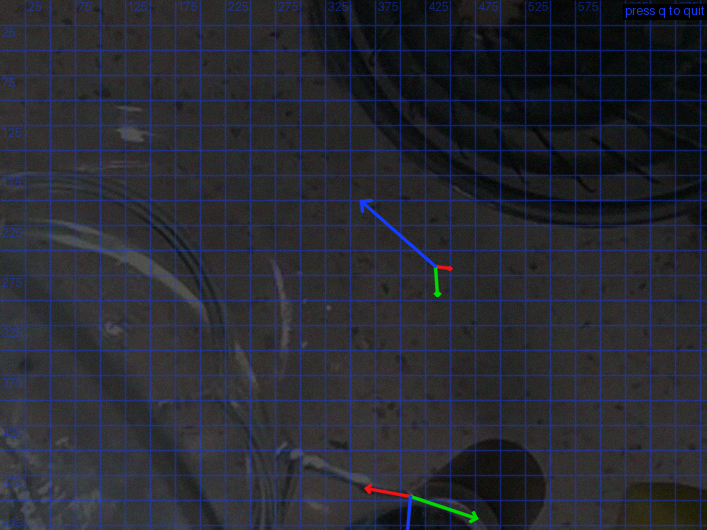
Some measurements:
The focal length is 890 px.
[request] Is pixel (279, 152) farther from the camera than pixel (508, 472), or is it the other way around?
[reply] Pixel (279, 152)
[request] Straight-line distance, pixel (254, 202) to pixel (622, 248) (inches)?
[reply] Approx. 4 inches
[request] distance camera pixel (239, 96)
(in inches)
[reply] Approx. 9 inches
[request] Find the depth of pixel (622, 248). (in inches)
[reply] Approx. 10 inches
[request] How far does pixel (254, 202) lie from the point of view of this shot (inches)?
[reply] Approx. 9 inches
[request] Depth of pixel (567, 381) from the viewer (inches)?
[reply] Approx. 10 inches
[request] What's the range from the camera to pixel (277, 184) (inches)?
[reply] Approx. 9 inches
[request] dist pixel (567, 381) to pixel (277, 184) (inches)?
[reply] Approx. 4 inches
